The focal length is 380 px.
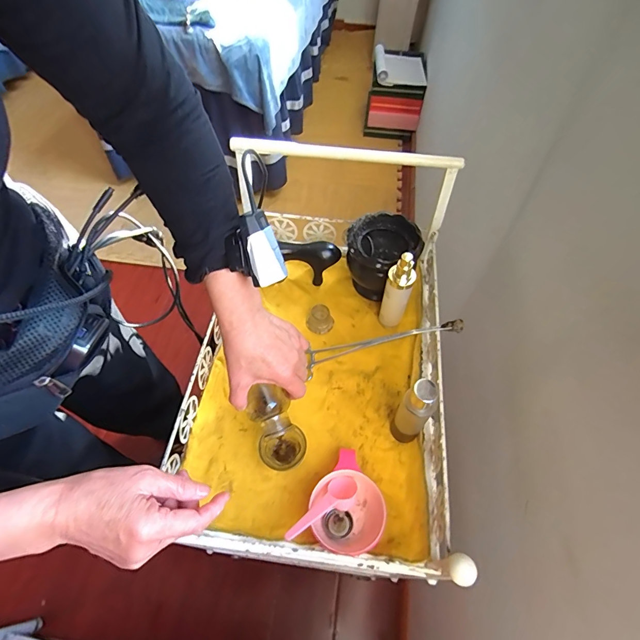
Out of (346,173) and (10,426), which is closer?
(10,426)

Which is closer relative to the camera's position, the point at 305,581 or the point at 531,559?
the point at 531,559

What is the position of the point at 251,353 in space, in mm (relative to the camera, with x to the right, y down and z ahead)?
(-75, 37, 411)

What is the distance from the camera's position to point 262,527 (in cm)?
45.1

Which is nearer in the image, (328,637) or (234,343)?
(234,343)

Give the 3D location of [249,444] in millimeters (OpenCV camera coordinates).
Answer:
(-95, 166, 507)

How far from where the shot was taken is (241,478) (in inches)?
19.11

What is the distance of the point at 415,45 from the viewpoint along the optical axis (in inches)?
85.96

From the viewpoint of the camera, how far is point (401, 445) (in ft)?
1.671

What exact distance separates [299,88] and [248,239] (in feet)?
4.937

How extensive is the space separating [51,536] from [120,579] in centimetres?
93.0

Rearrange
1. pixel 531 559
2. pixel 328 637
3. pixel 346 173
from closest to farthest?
pixel 531 559 → pixel 328 637 → pixel 346 173

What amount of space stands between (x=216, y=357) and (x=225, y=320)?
0.183 meters

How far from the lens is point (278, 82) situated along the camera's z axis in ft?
4.637

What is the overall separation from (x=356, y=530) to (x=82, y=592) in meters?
0.923

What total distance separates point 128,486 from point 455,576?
0.971ft

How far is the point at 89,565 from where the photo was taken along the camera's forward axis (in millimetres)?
1019

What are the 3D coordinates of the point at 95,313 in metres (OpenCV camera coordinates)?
(-0.224, -0.007, 0.379)

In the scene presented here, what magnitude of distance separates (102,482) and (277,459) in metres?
0.224

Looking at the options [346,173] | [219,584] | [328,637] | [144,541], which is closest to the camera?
[144,541]

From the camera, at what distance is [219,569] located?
110.1cm

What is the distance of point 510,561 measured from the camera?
1.419ft

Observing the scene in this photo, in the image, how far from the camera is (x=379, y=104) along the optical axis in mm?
1718
